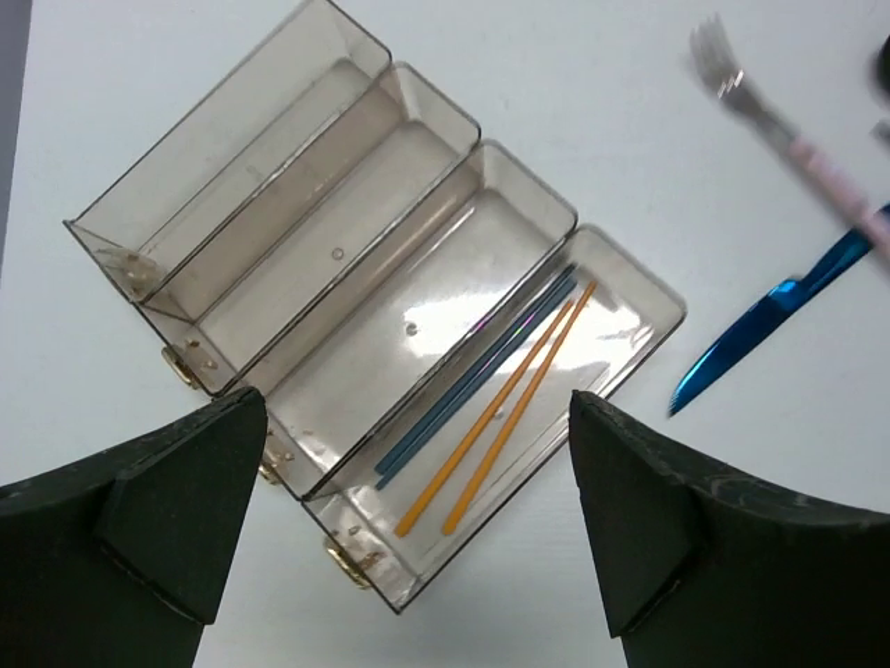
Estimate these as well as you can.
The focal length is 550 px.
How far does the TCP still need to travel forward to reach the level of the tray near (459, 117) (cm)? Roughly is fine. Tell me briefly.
Around 24 centimetres forward.
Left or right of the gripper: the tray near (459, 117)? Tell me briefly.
Right.
